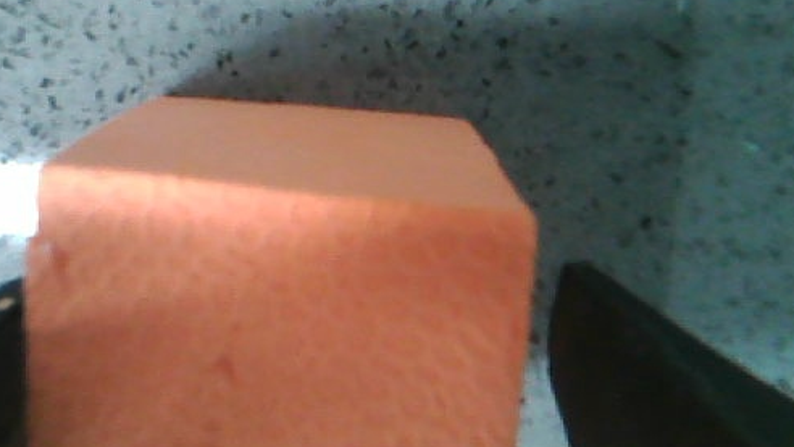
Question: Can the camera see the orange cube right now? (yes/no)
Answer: yes

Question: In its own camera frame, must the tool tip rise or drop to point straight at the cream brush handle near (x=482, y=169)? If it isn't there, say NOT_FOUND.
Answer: NOT_FOUND

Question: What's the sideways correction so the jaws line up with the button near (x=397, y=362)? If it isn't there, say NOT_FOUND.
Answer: NOT_FOUND

